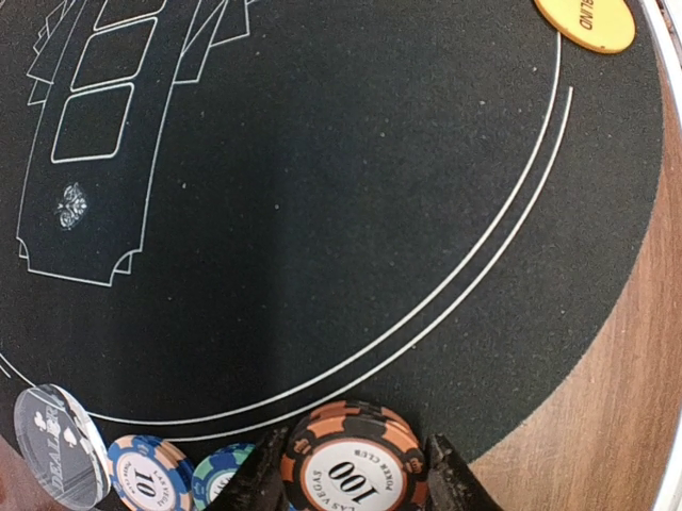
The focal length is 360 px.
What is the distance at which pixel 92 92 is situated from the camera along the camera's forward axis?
0.389ft

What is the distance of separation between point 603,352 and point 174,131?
0.171 m

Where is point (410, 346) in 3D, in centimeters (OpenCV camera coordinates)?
(1.8, 2.4, 10.4)

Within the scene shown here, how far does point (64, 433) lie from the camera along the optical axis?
4.25 inches

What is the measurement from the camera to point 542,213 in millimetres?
101

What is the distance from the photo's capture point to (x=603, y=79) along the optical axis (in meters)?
0.100

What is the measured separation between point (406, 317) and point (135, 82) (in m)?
0.139

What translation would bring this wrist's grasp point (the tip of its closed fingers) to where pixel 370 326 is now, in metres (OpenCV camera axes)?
(0.005, -0.035, 0.012)

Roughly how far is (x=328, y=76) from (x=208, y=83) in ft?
0.148

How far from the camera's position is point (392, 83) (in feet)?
0.351

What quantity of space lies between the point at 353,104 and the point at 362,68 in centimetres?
1.5

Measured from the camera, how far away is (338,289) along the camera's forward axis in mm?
106

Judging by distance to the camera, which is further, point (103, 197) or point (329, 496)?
point (103, 197)

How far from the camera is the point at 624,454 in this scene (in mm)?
97

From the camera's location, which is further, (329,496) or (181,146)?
(181,146)

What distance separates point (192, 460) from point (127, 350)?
0.046 meters

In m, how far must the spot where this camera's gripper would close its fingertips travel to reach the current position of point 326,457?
0.014

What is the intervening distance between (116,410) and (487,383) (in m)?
0.135

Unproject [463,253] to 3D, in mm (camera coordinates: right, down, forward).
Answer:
(33, -4, 103)

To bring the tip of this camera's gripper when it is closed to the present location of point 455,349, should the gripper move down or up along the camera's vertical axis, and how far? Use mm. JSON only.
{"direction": "up", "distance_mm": 28}

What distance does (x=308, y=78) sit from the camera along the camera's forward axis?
0.359ft

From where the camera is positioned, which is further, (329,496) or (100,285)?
(100,285)

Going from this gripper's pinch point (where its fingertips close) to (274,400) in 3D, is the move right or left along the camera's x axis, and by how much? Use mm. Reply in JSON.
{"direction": "left", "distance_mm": 25}

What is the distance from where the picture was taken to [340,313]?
10.6 cm

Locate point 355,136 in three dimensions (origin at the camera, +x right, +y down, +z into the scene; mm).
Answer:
(2, -41, 107)
